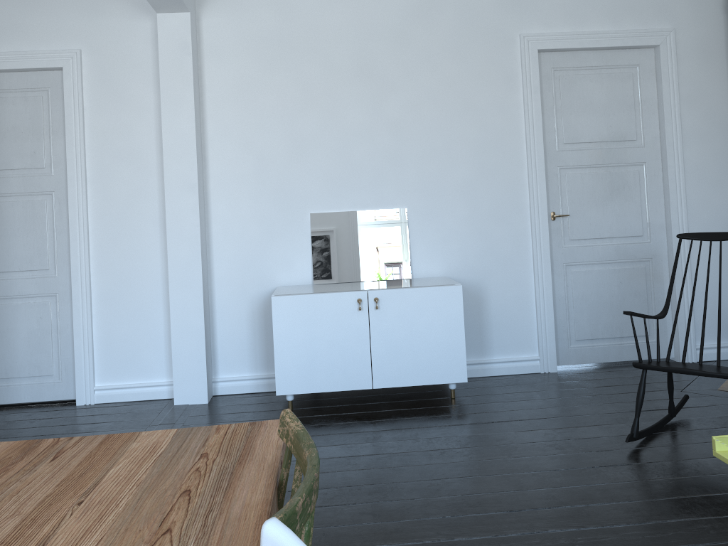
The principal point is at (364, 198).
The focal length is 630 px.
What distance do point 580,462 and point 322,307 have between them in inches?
66.9

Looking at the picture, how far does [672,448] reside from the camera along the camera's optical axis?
3031 mm

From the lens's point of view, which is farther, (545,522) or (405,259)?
(405,259)

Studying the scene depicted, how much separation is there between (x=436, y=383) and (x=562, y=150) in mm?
1973

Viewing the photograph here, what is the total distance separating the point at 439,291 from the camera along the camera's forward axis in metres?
3.95

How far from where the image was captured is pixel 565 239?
4.65 meters

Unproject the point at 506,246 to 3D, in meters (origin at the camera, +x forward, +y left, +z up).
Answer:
(4.55, -1.04, -0.35)

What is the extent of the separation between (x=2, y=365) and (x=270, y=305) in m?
1.90

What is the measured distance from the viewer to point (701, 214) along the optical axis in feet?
15.3

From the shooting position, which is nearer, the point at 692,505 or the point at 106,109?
the point at 692,505

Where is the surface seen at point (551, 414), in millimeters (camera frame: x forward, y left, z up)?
(3608, -1080, -1247)

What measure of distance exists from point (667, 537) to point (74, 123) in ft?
13.6

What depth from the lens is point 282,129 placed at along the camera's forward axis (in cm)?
448

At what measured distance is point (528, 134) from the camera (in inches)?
180

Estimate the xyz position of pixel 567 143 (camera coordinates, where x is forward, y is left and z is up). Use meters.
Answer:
(4.67, -1.52, 0.41)

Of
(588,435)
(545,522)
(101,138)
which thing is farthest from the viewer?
(101,138)

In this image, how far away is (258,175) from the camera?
4.46m

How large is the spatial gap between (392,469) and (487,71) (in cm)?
285

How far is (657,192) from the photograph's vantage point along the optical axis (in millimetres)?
4691

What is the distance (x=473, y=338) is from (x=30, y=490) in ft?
11.9

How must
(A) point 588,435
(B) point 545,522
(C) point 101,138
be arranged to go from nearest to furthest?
(B) point 545,522 < (A) point 588,435 < (C) point 101,138

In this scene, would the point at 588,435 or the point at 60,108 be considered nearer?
the point at 588,435

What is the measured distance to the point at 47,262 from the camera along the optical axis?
14.5 ft
